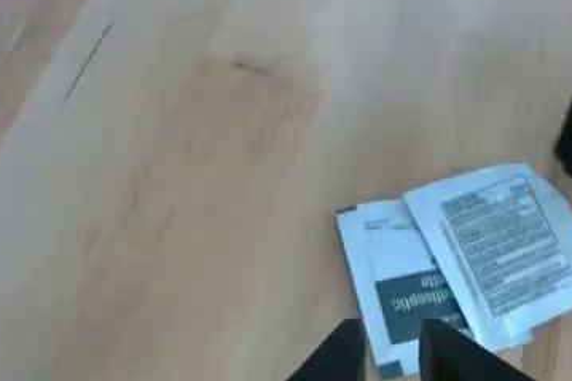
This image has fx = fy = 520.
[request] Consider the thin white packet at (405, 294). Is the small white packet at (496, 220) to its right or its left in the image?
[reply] right
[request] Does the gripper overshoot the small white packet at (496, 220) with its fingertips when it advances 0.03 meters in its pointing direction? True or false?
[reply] false
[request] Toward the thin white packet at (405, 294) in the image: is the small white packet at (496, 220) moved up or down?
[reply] down
